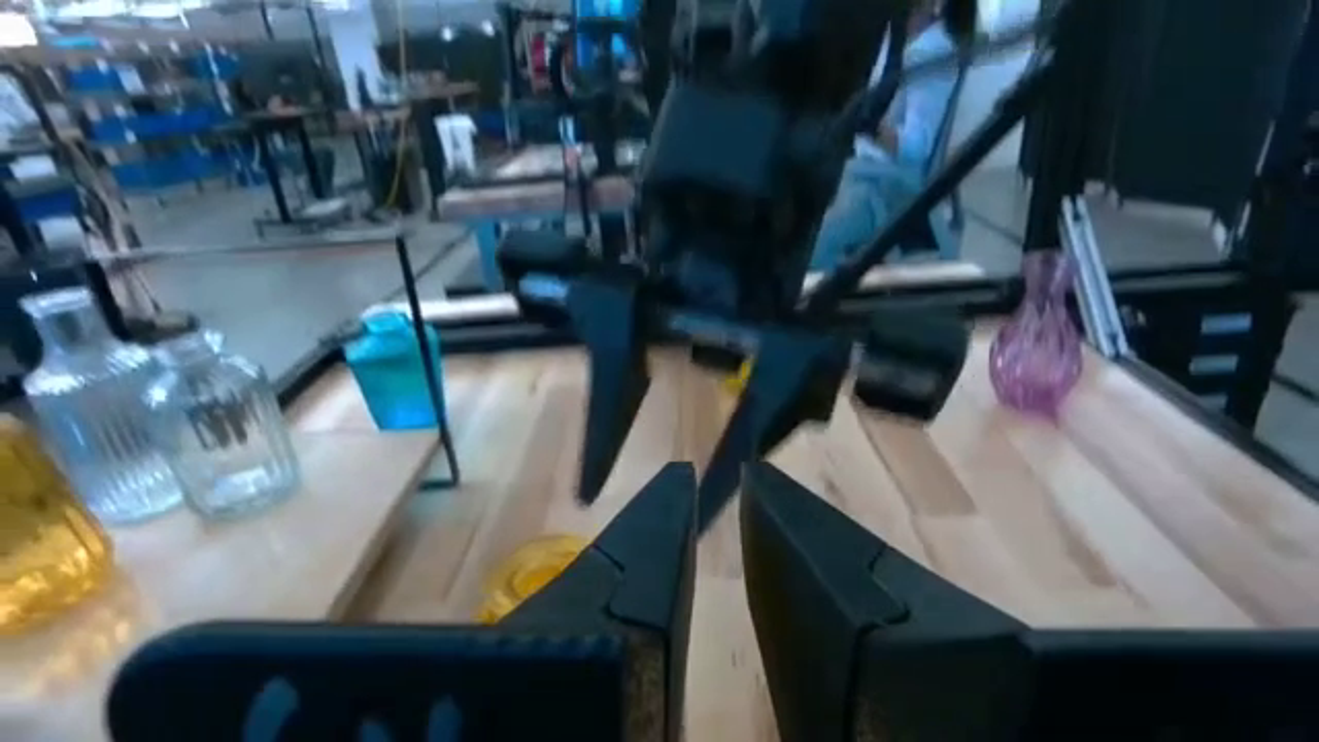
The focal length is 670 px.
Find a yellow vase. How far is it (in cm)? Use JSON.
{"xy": [56, 557], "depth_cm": 31.4}
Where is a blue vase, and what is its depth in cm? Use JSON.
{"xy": [382, 353], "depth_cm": 51.0}
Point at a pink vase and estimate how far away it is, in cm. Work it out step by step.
Pixel: (1037, 343)
Endpoints: (1035, 252), (1035, 413)
Apparent size = 413 - 252 = 161 px
Actual size ≈ 11.6 cm
Distance = focal length × actual size / apparent size = 670 × 11.6 / 161 = 48.3 cm
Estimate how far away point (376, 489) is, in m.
0.394
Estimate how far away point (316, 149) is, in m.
4.816
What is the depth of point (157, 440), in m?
0.367
